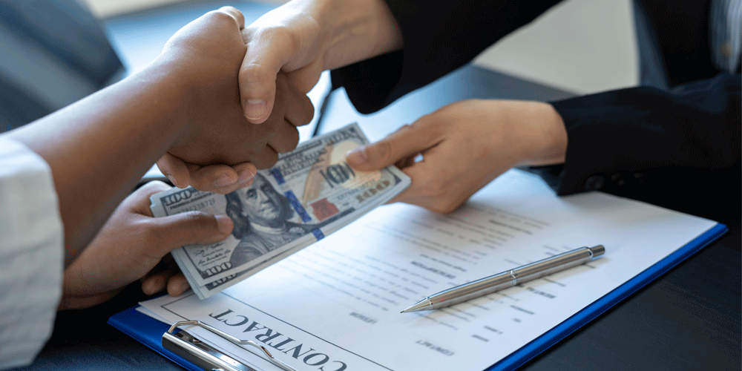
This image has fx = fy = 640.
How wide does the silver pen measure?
0.9 cm.

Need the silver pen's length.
12.2 cm.

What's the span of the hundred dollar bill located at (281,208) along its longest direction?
15.2 cm.

